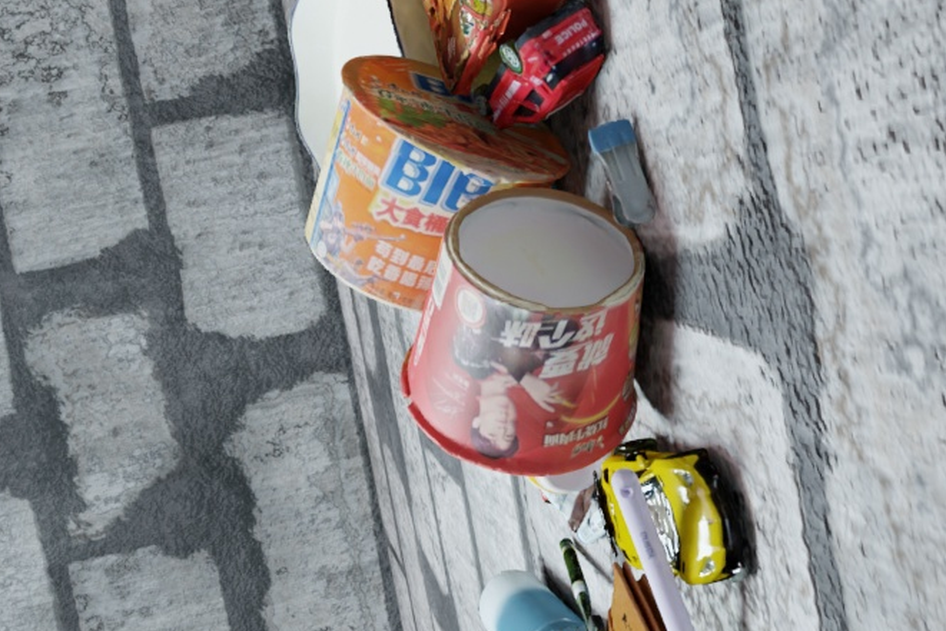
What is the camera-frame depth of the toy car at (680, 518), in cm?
69.7
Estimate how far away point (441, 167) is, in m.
0.76
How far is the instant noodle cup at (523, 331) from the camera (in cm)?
72.5
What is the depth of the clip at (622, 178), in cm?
68.3
